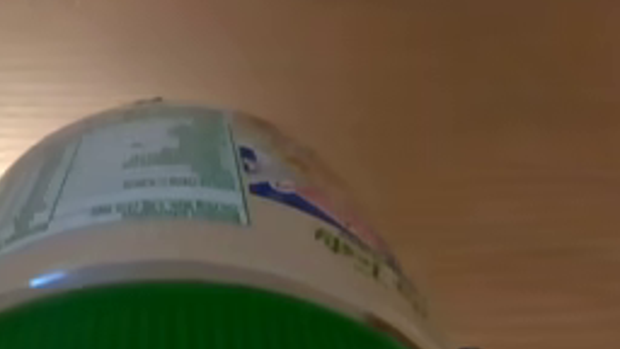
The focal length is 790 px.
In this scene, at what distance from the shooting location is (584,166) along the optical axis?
0.906 feet

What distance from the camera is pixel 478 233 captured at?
0.914 feet

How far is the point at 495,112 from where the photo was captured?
26.4 cm

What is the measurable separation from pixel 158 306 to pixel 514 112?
0.710 feet

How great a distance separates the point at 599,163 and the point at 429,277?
0.065 m

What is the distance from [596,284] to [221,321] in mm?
252

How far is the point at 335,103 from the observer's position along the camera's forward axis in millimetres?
253

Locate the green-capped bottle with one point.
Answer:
(158, 202)

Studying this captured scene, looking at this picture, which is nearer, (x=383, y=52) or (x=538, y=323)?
(x=383, y=52)

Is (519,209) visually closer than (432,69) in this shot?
No

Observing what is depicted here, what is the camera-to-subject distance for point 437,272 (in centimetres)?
28.2

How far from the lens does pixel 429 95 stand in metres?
0.258

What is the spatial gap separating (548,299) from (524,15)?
3.94 inches

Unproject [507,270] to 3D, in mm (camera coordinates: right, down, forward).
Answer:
(65, 32, 285)

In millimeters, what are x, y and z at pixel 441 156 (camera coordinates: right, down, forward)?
(41, -6, 266)

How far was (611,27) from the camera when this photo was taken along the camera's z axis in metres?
0.260

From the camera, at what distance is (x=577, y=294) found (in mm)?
294
